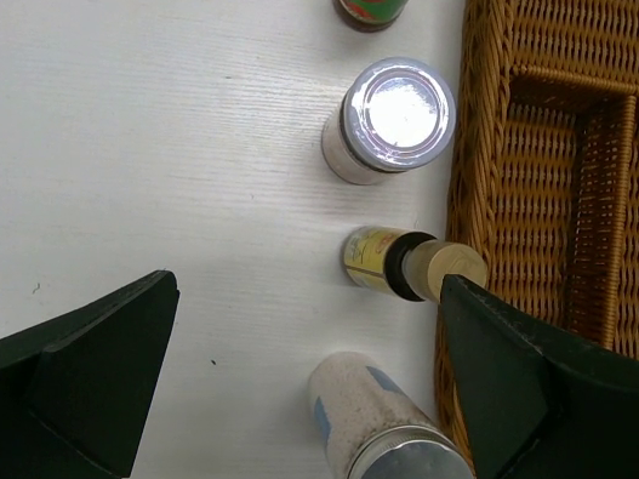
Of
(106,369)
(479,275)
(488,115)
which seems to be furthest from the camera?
(488,115)

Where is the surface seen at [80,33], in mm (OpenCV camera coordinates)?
(-163, -140, 320)

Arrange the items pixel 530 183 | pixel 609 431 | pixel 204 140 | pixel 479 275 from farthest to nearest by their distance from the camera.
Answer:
1. pixel 530 183
2. pixel 204 140
3. pixel 479 275
4. pixel 609 431

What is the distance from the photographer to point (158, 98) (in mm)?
328

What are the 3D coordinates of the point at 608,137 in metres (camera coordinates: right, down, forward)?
(0.206, -0.073, 0.333)

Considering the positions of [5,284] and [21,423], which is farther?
[5,284]

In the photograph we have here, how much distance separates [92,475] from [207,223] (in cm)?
24.4

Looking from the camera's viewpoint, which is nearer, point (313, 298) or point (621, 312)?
point (313, 298)

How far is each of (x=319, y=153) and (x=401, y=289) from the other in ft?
0.47

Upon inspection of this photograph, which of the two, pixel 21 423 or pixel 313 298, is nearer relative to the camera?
pixel 21 423

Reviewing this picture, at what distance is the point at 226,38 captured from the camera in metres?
0.33

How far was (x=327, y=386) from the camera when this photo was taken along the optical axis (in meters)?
0.30

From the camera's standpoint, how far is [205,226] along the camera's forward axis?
0.33m

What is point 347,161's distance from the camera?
11.66 inches

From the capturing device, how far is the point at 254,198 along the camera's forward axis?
1.111ft

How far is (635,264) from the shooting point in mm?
375

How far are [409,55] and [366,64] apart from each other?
3.4 centimetres

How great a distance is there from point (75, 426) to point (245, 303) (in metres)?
0.25

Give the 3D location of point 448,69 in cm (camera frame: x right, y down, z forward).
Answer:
(9.8, -12.9, 35.8)

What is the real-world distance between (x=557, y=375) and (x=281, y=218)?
0.28 meters

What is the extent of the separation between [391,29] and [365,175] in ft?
0.42

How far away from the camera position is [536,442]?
3.27 inches

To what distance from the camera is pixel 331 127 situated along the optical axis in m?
0.31
